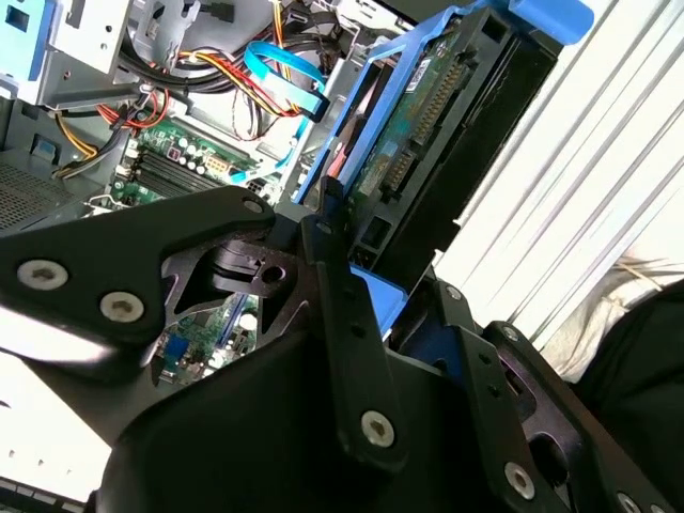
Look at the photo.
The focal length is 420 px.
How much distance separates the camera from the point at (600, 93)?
approximately 15.6 inches
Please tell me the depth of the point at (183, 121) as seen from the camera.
approximately 15.4 inches
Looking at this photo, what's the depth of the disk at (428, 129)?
approximately 4.5 inches
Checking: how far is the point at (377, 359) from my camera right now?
approximately 3.1 inches
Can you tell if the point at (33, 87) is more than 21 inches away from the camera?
nope
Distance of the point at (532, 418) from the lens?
approximately 4.1 inches
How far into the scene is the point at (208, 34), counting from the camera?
approximately 14.4 inches
